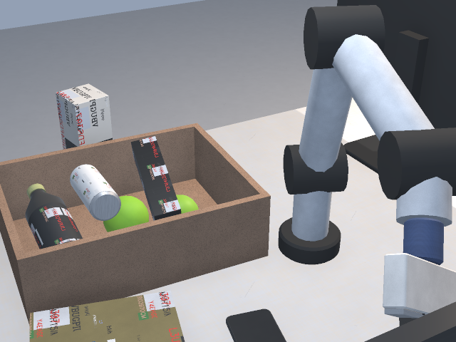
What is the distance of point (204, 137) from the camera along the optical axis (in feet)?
4.119

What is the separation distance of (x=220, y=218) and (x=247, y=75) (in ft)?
11.174

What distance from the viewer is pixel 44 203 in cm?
109.9

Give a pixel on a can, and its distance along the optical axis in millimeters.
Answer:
(95,192), 1082 millimeters

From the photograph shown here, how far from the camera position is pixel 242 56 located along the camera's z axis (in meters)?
4.686

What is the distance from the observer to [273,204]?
1.277 metres

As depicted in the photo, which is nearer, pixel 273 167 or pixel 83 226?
pixel 83 226

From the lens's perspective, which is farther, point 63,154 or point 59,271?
point 63,154

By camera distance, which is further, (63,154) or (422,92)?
(422,92)

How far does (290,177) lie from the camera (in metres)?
1.062

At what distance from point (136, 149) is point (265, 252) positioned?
0.287m

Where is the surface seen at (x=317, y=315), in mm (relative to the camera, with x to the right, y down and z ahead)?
(135, 218, 1006)

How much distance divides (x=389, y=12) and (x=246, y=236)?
0.578 metres

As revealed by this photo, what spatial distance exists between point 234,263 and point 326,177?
21.3 centimetres

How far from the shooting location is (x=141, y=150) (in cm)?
117.1

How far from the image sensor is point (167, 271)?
41.42 inches

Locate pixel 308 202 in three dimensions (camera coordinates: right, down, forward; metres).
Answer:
(0.130, 0.051, 1.076)

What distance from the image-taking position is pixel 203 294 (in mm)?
1047
